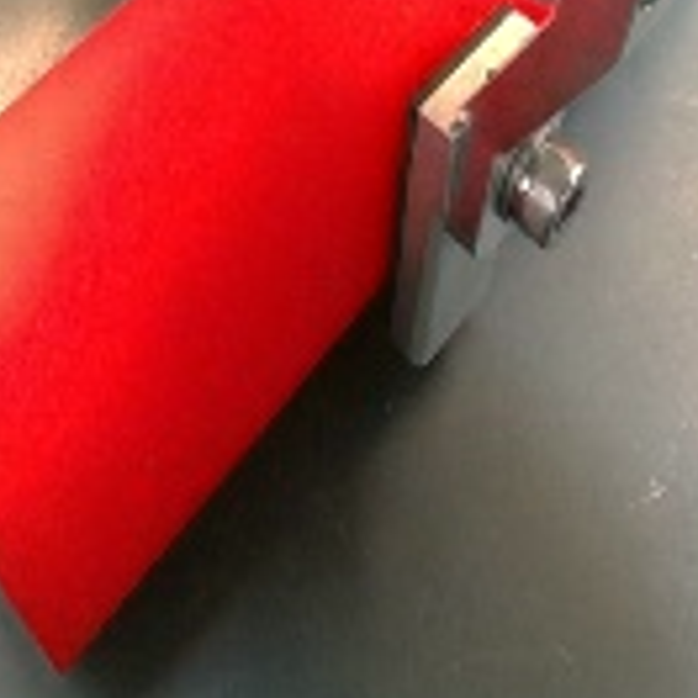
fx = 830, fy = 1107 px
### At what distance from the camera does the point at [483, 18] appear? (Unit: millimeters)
136 millimeters

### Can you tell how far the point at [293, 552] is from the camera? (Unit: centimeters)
13.2 centimeters

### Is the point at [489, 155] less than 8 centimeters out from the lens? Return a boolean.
False

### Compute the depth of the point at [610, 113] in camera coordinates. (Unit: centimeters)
17.4 centimeters

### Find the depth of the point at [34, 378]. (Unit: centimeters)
10.4 centimeters

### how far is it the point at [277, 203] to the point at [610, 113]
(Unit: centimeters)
8.5 centimeters

